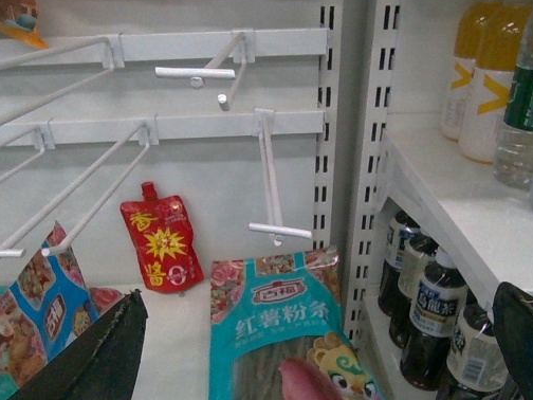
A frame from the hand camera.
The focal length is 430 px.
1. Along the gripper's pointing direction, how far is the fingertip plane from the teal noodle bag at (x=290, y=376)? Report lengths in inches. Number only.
9.2
